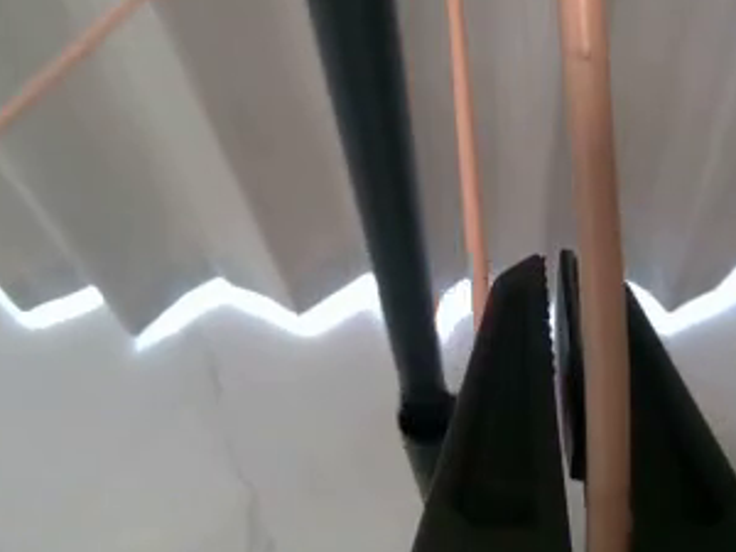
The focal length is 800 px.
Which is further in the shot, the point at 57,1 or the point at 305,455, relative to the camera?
the point at 305,455

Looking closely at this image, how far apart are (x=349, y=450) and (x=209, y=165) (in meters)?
0.435

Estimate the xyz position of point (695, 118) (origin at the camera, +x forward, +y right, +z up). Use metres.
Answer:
(0.855, 0.368, 0.178)

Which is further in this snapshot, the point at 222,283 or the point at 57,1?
the point at 222,283

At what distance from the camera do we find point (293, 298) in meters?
1.210

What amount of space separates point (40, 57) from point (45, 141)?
0.422 feet

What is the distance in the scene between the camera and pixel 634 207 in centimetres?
101.0

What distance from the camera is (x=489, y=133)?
2.969 feet

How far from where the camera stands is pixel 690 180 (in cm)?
94.3

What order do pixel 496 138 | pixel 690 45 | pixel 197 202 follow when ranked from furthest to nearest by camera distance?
pixel 197 202 > pixel 496 138 > pixel 690 45

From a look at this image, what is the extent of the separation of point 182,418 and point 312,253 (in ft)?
1.008

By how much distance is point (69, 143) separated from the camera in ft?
3.215

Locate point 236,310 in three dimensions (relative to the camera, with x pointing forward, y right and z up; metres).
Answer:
(1.272, -0.196, -0.054)

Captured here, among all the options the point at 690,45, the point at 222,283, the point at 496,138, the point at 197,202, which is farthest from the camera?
the point at 222,283

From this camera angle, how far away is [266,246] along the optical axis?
1.113 m

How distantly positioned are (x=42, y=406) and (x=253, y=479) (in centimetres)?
34.0

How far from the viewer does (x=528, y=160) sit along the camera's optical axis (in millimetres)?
927

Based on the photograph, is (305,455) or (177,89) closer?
(177,89)

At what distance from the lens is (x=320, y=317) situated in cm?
124.3

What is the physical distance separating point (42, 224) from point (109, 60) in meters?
0.330

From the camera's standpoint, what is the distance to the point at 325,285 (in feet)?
3.960

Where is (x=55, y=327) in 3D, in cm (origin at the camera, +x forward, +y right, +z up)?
(129.1, -46.9, -8.0)

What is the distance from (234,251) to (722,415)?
2.417ft
